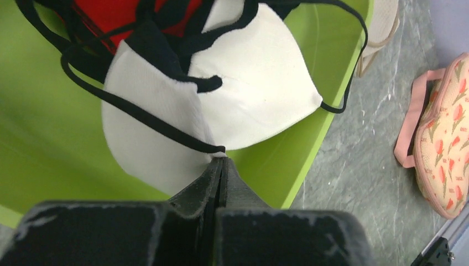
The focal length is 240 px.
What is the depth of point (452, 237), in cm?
51.6
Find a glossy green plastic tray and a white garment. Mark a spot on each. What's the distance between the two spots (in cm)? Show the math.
Glossy green plastic tray: at (59, 165), depth ≈ 18.5 cm
White garment: at (266, 97), depth ≈ 19.6 cm
Gap across the image ≈ 17.2 cm
Depth gap = 19.6 − 18.5 = 1.1 cm
Distance = √(gap across the image² + depth gap²) = √(17.2² + 1.1²) = 17.2 cm
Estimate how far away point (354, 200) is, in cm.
36.9
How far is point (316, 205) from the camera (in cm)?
33.2
